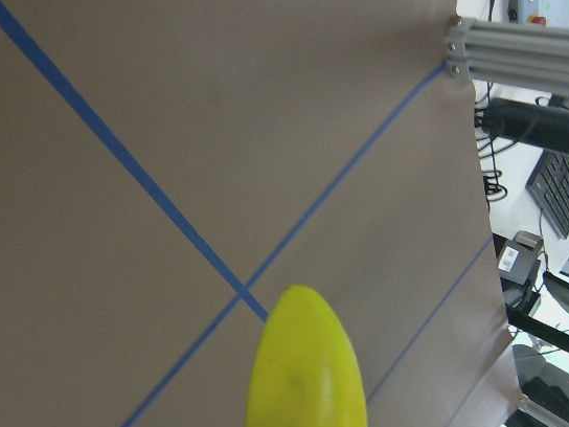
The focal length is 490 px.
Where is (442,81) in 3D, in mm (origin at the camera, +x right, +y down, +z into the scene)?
(194, -162, 606)

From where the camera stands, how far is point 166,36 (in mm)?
353

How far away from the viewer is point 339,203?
556mm

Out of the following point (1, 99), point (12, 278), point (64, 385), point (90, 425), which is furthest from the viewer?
point (90, 425)

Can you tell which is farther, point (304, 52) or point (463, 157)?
point (463, 157)

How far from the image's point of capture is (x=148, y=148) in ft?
1.23

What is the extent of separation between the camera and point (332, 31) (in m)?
0.46

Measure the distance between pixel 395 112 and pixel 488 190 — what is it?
0.45m

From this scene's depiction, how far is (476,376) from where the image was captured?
3.597 feet

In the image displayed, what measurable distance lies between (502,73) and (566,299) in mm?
748

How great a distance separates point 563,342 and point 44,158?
1264 mm

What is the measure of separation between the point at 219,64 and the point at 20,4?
149 mm

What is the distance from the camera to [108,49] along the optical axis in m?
0.33

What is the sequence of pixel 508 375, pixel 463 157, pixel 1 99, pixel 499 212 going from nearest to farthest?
1. pixel 1 99
2. pixel 463 157
3. pixel 499 212
4. pixel 508 375

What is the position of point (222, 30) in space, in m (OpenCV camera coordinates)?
(-0.049, -0.143, 0.381)

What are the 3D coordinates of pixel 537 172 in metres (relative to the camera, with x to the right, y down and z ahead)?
(0.591, -0.097, 1.160)

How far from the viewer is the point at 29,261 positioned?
1.126 feet

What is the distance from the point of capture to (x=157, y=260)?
0.42 metres

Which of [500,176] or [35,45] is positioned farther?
[500,176]

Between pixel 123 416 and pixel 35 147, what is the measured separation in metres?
0.27

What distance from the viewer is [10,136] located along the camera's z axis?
0.31 meters

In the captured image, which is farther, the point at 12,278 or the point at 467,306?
the point at 467,306

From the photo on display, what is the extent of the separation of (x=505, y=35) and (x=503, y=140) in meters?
0.51
